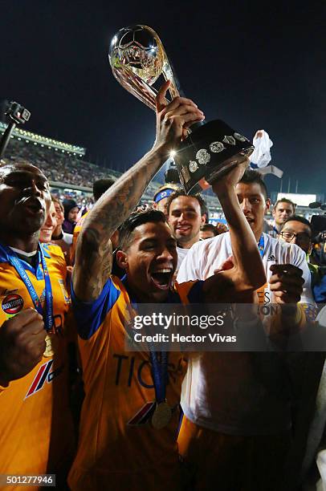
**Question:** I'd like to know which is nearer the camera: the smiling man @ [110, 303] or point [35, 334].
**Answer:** point [35, 334]

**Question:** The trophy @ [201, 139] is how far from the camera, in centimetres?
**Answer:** 93.7

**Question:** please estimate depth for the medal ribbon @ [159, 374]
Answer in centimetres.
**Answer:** 107.7

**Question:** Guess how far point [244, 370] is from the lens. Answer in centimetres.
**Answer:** 126.0

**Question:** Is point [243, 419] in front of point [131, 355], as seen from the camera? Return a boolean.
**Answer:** false

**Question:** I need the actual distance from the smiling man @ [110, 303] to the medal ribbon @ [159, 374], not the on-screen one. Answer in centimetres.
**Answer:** 25.4

